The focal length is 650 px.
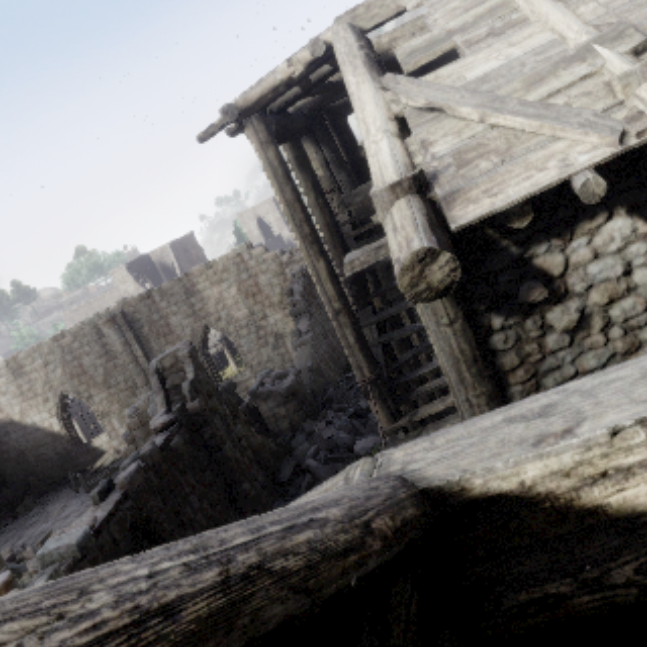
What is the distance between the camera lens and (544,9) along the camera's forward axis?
7.22 meters

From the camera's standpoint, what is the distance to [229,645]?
4.80 ft

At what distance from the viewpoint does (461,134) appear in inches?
254

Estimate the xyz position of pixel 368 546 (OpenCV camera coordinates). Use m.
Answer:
(0.15, 0.65, 2.08)

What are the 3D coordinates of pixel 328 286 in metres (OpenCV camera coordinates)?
(0.11, -0.70, 11.55)

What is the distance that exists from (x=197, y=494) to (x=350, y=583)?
15173 millimetres

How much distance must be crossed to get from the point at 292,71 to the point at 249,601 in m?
10.2

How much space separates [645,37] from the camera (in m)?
5.77

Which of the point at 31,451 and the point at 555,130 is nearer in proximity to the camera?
the point at 555,130

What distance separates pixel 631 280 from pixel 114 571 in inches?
225

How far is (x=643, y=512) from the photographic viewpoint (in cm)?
238

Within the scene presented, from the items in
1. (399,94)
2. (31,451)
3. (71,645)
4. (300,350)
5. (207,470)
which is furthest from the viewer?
(31,451)

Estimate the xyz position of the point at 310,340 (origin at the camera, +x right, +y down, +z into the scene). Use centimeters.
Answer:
(-46, 58, 2838)

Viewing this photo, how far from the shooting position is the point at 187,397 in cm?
1750

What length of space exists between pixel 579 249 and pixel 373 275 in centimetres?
1013

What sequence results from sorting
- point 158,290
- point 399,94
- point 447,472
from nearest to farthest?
1. point 447,472
2. point 399,94
3. point 158,290

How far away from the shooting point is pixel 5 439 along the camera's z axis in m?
37.4

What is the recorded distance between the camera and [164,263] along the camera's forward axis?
6842 centimetres

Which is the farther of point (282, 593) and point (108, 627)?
point (282, 593)

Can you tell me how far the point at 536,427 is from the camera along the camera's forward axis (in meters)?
2.53

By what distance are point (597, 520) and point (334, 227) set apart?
11.5 m

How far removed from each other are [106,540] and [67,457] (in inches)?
1014
